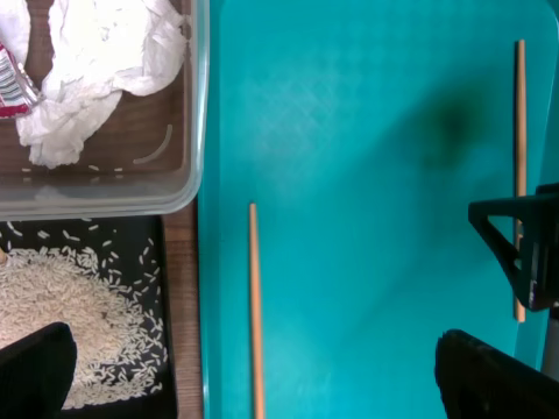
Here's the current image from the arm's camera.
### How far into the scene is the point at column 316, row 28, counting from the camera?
10.9 inches

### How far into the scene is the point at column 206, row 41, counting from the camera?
6.9 inches

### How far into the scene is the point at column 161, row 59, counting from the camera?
9.5 inches

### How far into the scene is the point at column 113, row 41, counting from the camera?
9.2 inches

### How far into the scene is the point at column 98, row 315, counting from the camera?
11.0 inches

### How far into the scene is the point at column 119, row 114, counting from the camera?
10.2 inches

